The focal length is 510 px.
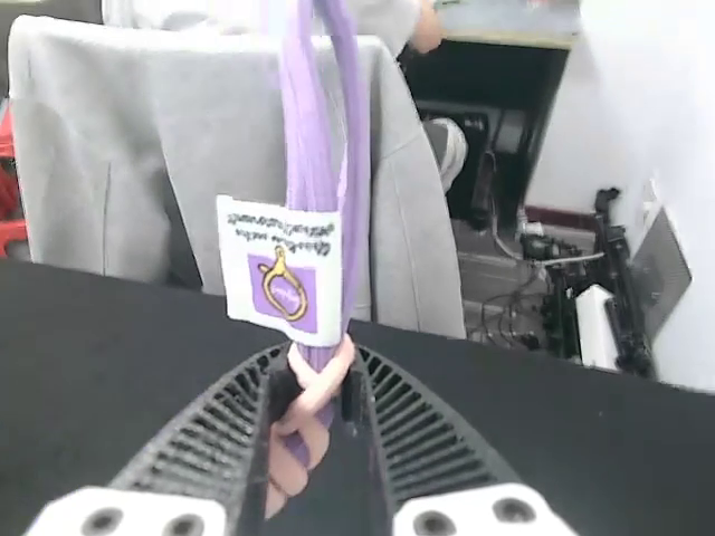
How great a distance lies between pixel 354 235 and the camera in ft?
0.412

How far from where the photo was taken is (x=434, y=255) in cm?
60.7

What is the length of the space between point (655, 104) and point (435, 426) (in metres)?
1.258

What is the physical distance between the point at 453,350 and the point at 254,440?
0.431 m

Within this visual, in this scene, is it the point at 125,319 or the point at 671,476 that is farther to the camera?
the point at 125,319

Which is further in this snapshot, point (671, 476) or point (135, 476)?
point (671, 476)

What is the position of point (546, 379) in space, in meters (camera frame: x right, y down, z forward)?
(0.184, 0.112, 0.476)

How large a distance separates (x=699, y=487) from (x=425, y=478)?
434mm

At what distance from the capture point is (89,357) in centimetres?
52.1

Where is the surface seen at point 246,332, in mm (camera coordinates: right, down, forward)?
(-110, 76, 534)

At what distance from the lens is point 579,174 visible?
5.098 feet

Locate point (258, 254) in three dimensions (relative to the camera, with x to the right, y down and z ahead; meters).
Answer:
(-0.021, -0.001, 0.117)

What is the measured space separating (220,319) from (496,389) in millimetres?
291

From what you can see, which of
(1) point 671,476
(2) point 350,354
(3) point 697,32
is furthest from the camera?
(3) point 697,32

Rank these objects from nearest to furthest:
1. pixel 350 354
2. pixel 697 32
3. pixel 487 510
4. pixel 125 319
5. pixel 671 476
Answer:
pixel 487 510 < pixel 350 354 < pixel 671 476 < pixel 125 319 < pixel 697 32

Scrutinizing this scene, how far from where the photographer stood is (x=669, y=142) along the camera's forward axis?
3.416 ft

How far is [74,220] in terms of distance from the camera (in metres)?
0.658

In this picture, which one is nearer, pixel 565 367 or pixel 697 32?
pixel 565 367

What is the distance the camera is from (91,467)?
0.437 m

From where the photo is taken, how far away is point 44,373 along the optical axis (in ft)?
1.671

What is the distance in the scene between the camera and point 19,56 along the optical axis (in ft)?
1.986

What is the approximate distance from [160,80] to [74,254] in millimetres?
283

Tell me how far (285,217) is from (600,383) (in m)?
0.451
